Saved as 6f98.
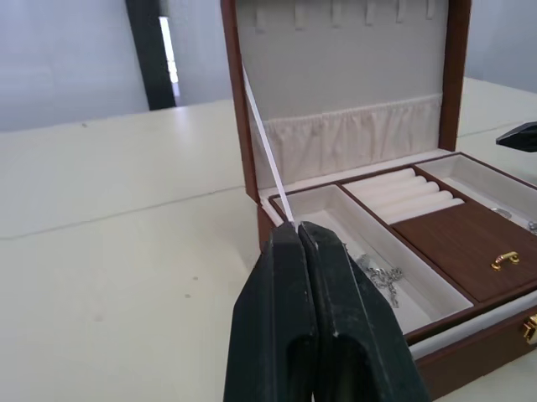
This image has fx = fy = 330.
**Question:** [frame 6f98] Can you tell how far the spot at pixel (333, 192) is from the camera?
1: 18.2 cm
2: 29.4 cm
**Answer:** 2: 29.4 cm

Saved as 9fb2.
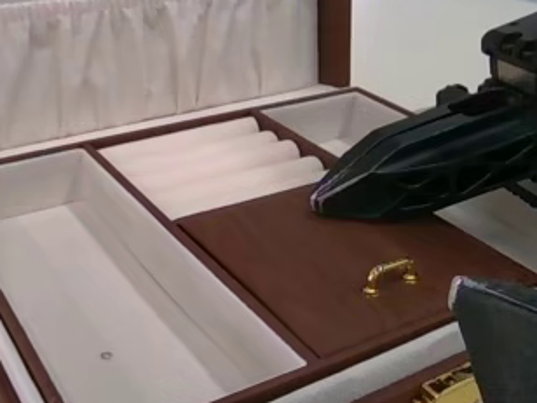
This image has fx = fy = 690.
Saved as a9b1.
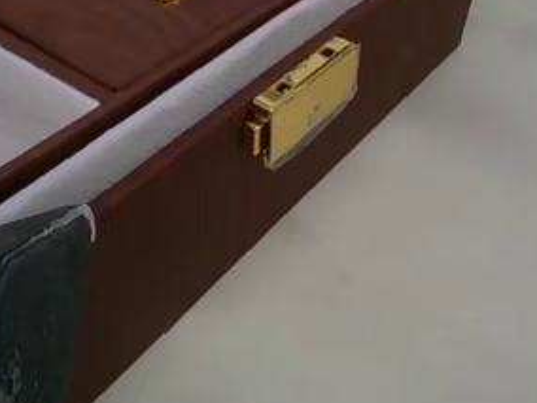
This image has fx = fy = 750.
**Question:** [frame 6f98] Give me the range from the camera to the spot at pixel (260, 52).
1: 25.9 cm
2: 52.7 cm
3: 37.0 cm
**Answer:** 1: 25.9 cm

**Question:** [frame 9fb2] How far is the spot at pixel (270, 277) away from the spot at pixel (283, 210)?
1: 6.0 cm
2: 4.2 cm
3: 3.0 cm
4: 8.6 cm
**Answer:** 2: 4.2 cm

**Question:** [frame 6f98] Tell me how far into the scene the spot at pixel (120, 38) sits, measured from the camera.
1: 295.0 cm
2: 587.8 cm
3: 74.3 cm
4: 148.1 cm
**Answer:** 3: 74.3 cm

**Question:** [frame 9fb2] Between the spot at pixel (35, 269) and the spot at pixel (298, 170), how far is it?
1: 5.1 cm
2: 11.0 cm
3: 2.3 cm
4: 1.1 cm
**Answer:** 2: 11.0 cm

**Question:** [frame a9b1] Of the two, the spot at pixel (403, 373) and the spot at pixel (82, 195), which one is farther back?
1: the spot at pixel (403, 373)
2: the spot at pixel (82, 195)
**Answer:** 1: the spot at pixel (403, 373)

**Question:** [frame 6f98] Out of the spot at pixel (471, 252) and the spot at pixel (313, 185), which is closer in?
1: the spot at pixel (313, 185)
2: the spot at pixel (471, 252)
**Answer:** 2: the spot at pixel (471, 252)

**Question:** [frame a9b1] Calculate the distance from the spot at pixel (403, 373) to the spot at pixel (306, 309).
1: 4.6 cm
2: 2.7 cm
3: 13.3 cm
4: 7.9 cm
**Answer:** 2: 2.7 cm

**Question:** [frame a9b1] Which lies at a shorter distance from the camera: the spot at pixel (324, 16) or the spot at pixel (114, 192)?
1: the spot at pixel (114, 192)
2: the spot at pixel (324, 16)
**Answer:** 1: the spot at pixel (114, 192)

